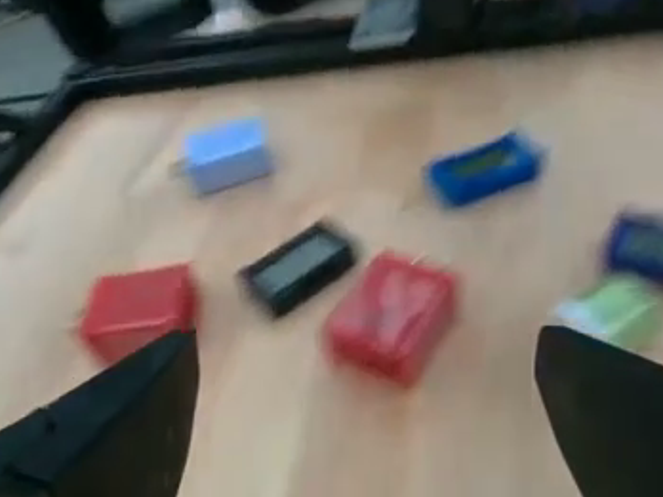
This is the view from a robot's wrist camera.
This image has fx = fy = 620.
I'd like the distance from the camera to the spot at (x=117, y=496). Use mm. 73mm
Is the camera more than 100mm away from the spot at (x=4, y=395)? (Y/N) Y
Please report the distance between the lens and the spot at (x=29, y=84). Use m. 2.919m
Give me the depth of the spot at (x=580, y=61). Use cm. 47.6cm
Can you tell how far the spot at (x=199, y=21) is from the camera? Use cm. 14.8cm
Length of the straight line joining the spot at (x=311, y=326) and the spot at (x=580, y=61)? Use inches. 12.2in
